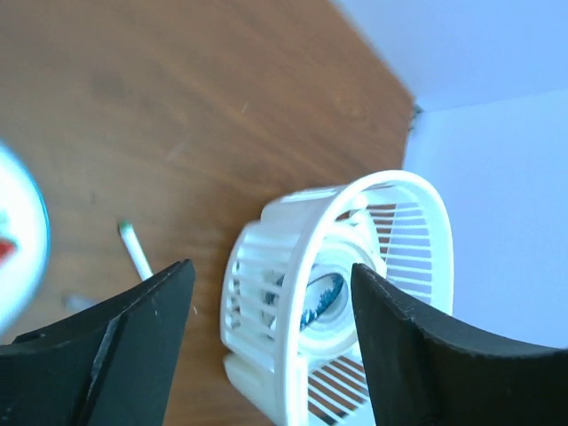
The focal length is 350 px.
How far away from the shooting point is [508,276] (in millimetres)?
647

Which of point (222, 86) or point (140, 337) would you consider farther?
point (222, 86)

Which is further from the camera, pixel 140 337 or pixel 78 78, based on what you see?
pixel 78 78

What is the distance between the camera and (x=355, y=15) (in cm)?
61.5

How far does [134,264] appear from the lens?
36.8cm

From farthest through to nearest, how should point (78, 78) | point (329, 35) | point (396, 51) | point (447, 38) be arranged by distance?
point (396, 51) > point (447, 38) > point (329, 35) > point (78, 78)

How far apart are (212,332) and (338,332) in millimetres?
210

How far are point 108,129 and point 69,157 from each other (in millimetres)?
46

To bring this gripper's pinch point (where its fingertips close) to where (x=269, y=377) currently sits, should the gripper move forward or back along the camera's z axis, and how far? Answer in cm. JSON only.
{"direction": "forward", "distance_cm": 18.9}

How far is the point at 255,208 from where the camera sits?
1.589 ft

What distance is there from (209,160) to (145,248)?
0.129 m

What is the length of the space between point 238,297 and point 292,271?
109 millimetres

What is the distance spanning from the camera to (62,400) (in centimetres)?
6.3

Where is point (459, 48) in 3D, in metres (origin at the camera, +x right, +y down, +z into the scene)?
(0.312, -0.308, 0.630)

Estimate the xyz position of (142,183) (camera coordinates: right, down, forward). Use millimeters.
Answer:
(-157, -35, 368)

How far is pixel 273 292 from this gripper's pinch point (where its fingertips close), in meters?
0.209

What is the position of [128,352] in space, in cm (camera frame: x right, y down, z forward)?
(-4.2, 3.5, 8.9)

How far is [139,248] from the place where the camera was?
0.366 meters

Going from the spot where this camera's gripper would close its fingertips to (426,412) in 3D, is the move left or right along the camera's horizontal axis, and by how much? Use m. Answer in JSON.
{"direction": "right", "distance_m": 0.037}

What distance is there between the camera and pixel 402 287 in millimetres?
654

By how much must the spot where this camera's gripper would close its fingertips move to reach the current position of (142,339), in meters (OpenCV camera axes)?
(-0.034, 0.011, -0.051)

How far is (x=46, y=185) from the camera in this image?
0.307m

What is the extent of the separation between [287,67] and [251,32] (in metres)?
0.073

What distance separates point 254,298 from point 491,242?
0.535m

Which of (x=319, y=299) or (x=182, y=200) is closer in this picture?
(x=182, y=200)

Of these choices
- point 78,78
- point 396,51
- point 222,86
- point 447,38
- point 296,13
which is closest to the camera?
point 78,78

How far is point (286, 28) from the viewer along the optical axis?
499mm
